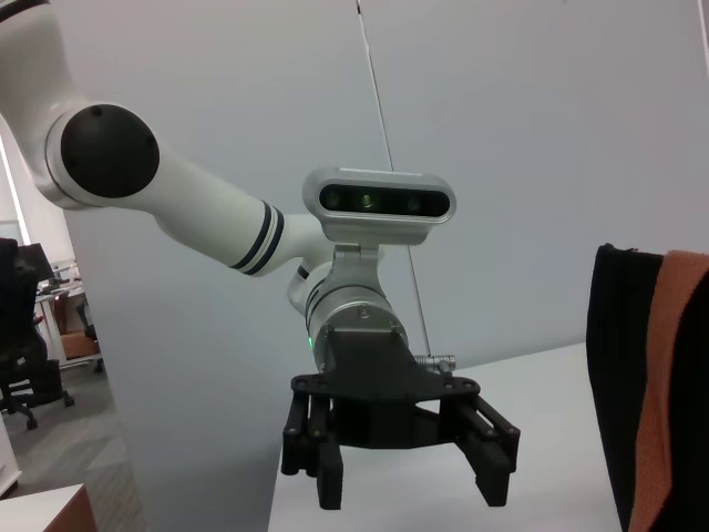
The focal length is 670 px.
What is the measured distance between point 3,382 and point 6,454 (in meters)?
1.138

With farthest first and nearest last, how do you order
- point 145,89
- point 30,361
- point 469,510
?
point 30,361 → point 145,89 → point 469,510

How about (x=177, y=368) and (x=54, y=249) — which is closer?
(x=177, y=368)

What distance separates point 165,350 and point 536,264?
0.476 metres

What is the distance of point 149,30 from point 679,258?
0.691 m

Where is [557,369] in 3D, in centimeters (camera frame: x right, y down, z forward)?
(22.0, 11.4, 75.6)

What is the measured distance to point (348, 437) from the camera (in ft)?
1.034

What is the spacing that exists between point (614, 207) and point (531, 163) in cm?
12.2

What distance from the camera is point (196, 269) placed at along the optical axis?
82.0 cm

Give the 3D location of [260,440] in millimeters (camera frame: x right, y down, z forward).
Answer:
(-126, 216, 843)

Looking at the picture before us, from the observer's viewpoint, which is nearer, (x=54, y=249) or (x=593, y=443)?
(x=593, y=443)

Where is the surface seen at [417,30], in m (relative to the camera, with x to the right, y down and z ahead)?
(0.067, -0.287, 0.816)

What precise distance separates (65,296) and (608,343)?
501.2 cm

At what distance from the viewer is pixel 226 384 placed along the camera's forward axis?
0.835 metres

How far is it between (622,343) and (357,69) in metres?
0.588

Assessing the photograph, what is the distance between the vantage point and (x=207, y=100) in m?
0.802

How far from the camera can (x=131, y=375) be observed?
0.825 m

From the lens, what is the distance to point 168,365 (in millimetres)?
827

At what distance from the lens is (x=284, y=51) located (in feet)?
2.639

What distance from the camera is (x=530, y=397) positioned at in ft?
2.253

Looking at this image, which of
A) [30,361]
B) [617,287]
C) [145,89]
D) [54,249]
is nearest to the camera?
[617,287]

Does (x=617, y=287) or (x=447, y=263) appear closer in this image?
(x=617, y=287)

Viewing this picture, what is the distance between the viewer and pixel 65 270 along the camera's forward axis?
5.073 metres
